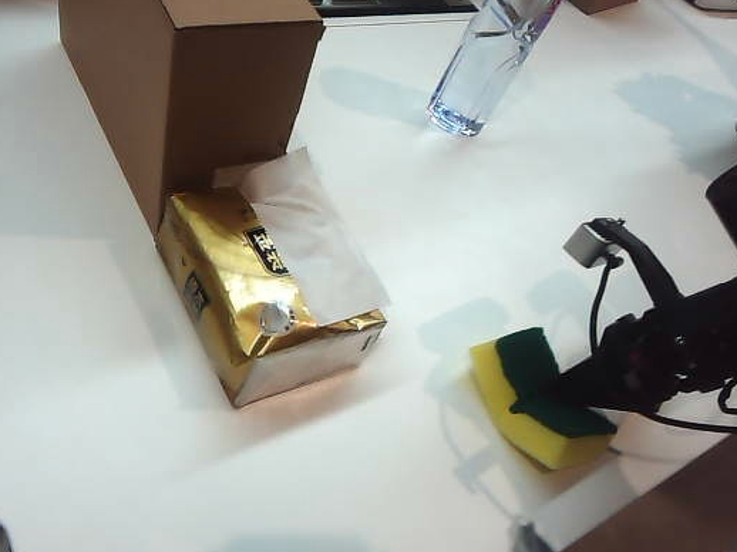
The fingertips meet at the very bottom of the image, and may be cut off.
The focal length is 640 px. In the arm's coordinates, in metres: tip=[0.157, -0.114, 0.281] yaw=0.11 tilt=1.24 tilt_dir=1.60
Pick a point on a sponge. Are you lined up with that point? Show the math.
Sponge: pixel (558, 434)
Spot straight below the gripper: below the picture
Gap right in the picture ≈ 0.228 m
Gap up in the picture ≈ 0.183 m
Picture right, in the arm's axes = (cos(yaw), sin(yaw)) = (cos(0.11), sin(0.11)) = (0.994, 0.110)
Picture up, in the arm's axes = (-sin(yaw), cos(yaw)) = (-0.110, 0.994)
Move = gap right × picture right + gap up × picture up = 0.228 × (0.994, 0.110) + 0.183 × (-0.110, 0.994) = (0.207, 0.207) m
New position = tip + move = (0.157, -0.114) + (0.207, 0.207) = (0.364, 0.093) m
Length of the move = √(0.207² + 0.207²) = 0.293 m
Lined up (within 0.02 m)? 0.293 ≥ 0.02, so no
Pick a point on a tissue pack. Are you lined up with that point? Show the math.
Tissue pack: pixel (268, 346)
Spot straight below the gripper: below the picture
Gap right in the picture ≈ 0.024 m
Gap up in the picture ≈ 0.188 m
Picture right, in the arm's axes = (cos(yaw), sin(yaw)) = (cos(0.11), sin(0.11)) = (0.994, 0.110)
Picture up, in the arm's axes = (-sin(yaw), cos(yaw)) = (-0.110, 0.994)
Move = gap right × picture right + gap up × picture up = 0.024 × (0.994, 0.110) + 0.188 × (-0.110, 0.994) = (0.003, 0.190) m
New position = tip + move = (0.157, -0.114) + (0.003, 0.190) = (0.160, 0.076) m
Length of the move = √(0.003² + 0.190²) = 0.190 m
Lined up (within 0.02 m)? 0.190 ≥ 0.02, so no
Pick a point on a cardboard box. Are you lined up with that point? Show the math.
Cardboard box: pixel (188, 40)
Spot straight below the gripper: below the picture
Gap right in the picture ≈ -0.047 m
Gap up in the picture ≈ 0.288 m
Picture right, in the arm's axes = (cos(yaw), sin(yaw)) = (cos(0.11), sin(0.11)) = (0.994, 0.110)
Picture up, in the arm's axes = (-sin(yaw), cos(yaw)) = (-0.110, 0.994)
Move = gap right × picture right + gap up × picture up = -0.047 × (0.994, 0.110) + 0.288 × (-0.110, 0.994) = (-0.078, 0.281) m
New position = tip + move = (0.157, -0.114) + (-0.078, 0.281) = (0.079, 0.167) m
Length of the move = √((-0.078)² + 0.281²) = 0.292 m
Lined up (within 0.02 m)? 0.292 ≥ 0.02, so no
